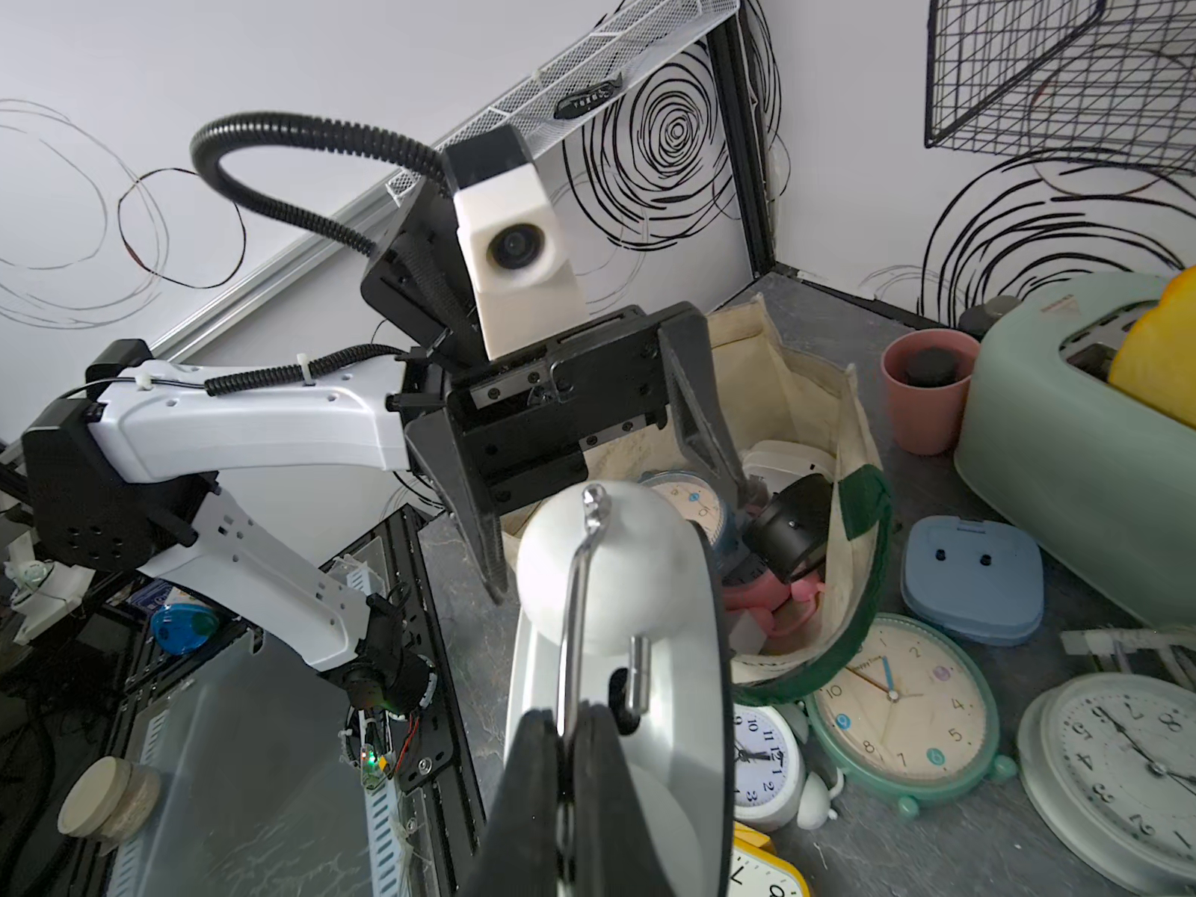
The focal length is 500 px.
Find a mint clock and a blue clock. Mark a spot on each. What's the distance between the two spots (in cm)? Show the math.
Mint clock: at (901, 697), depth: about 37.3 cm
Blue clock: at (972, 578), depth: about 40.6 cm
Gap across the image: about 10.9 cm
Depth gap = 40.6 - 37.3 = 3.3 cm
Straight-line distance = sqrt(gap across the image^2 + depth gap^2) = sqrt(10.9^2 + 3.3^2) = 11.4 cm
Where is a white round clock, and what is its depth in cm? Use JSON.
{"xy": [1155, 775], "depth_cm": 30.4}
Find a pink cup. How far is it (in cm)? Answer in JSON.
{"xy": [926, 398], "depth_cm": 45.7}
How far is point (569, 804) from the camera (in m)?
0.075
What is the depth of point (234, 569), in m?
0.393
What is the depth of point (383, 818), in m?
0.525
